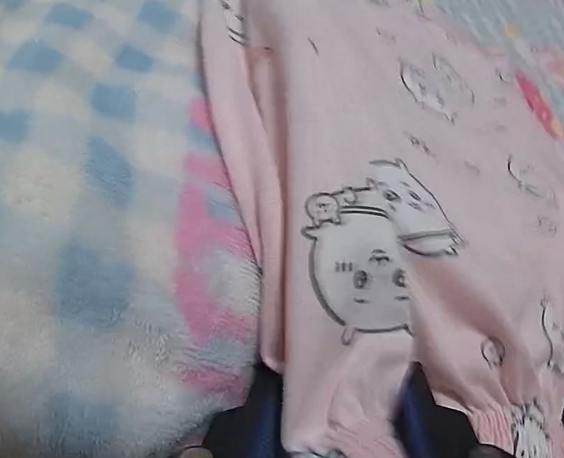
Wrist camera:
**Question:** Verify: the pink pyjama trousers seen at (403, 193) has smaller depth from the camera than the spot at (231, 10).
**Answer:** yes

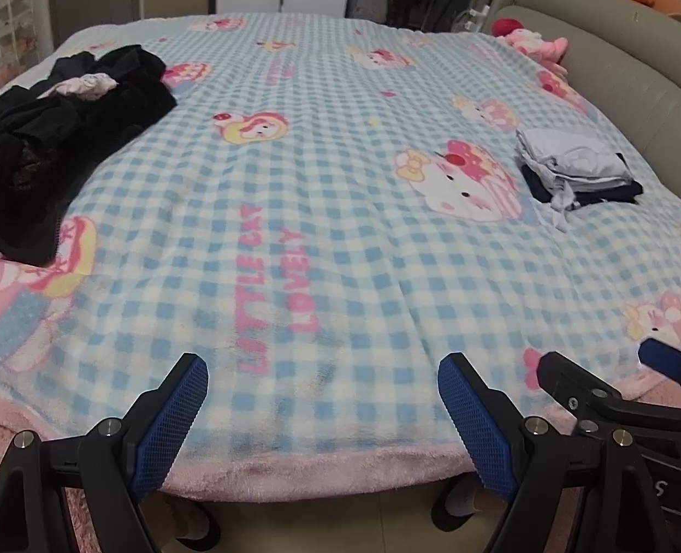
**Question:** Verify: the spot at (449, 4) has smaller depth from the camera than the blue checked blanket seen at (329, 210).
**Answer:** no

